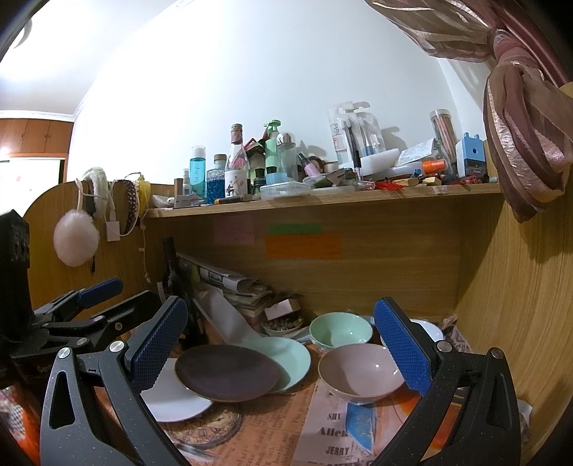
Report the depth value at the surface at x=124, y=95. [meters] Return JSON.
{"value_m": 0.863}
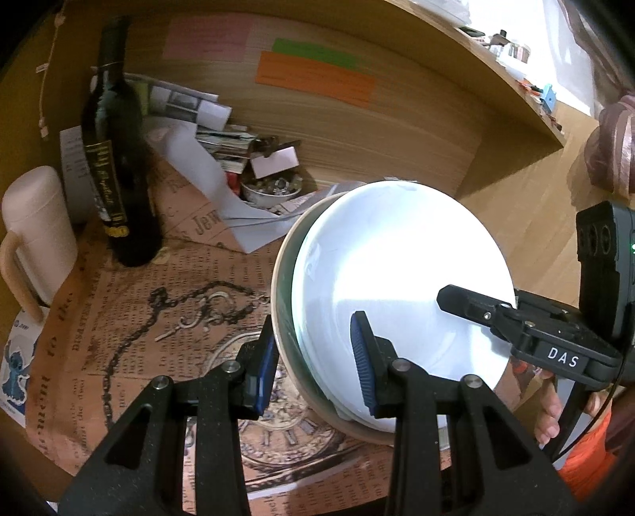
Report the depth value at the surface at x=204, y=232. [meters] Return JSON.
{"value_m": 0.283}
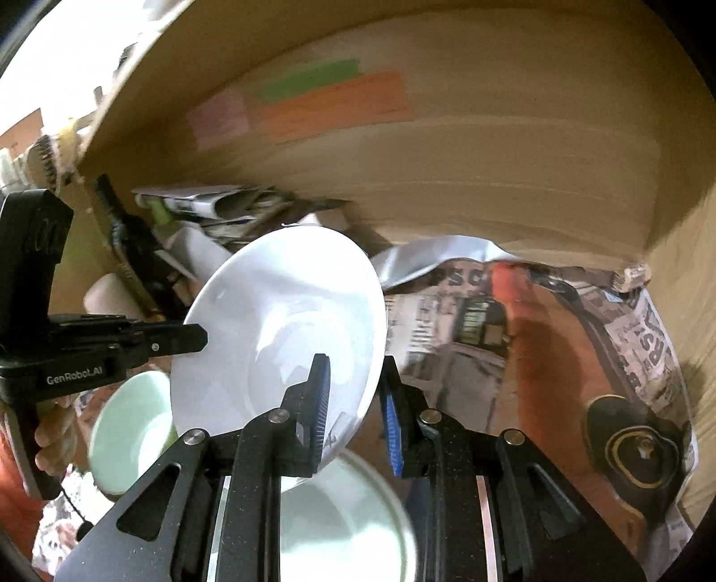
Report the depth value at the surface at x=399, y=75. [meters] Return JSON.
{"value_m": 0.229}
